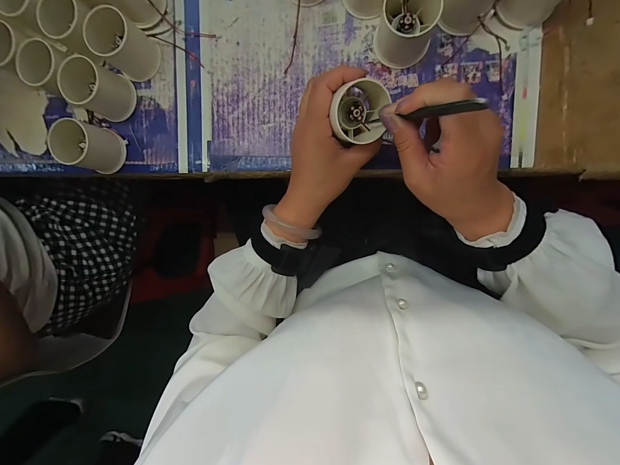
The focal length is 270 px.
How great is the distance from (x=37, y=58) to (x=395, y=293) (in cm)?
45.8

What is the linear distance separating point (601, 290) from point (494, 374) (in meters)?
0.143

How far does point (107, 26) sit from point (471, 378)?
47.5 centimetres

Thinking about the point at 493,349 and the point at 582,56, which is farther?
the point at 582,56

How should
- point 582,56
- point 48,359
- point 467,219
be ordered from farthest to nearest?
1. point 48,359
2. point 582,56
3. point 467,219

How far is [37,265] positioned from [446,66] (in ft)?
2.250

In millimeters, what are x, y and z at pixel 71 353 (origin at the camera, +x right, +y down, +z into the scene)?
(-571, 290, 642)

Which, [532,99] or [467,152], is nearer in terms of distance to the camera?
[467,152]

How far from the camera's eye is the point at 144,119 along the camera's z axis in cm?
33.4

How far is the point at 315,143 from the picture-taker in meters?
0.240

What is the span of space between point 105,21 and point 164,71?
0.066m

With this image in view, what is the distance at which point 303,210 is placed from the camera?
273mm

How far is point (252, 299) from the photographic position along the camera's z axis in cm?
29.1

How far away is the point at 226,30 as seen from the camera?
1.023ft

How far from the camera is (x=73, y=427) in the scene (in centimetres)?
124.9

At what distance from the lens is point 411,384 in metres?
0.172

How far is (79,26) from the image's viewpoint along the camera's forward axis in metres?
0.282

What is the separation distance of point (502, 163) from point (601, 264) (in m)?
0.121

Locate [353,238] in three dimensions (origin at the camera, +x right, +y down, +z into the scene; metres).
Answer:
(0.054, 0.008, 0.332)

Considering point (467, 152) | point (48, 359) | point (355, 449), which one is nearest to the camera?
point (355, 449)

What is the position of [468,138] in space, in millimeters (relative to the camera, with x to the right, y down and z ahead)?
(104, -61, 175)

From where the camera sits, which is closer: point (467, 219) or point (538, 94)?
point (467, 219)

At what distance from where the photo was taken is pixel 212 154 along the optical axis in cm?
32.4
